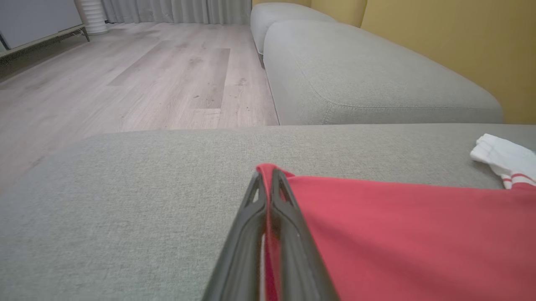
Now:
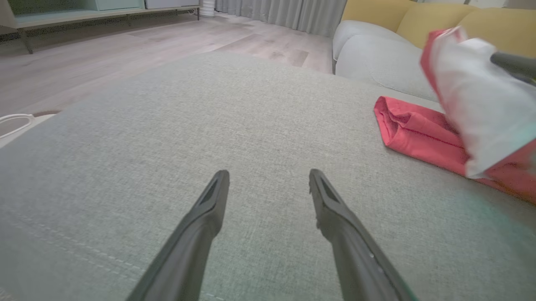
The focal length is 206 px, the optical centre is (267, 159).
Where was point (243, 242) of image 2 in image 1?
out of view
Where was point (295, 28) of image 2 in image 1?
[207, 22]
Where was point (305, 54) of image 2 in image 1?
[226, 52]
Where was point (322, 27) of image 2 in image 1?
[235, 15]
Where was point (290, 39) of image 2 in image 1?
[205, 37]
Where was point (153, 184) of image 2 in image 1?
out of view
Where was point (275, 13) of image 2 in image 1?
[179, 11]
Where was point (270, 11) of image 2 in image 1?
[173, 10]
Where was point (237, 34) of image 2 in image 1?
[141, 48]
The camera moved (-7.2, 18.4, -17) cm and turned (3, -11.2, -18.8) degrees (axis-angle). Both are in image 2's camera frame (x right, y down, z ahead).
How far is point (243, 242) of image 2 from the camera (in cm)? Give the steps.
In image 1: out of view, so can't triangulate
Depth ≈ 14.3 cm
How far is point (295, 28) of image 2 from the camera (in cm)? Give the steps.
In image 1: (207, 22)
Lens distortion: small
Without the rotation = (207, 22) rotated by (-3, 11.2, 18.8) degrees = (292, 34)
Shift in y = 34 - 28 = 6 px, too small to triangulate
Depth ≈ 321.1 cm
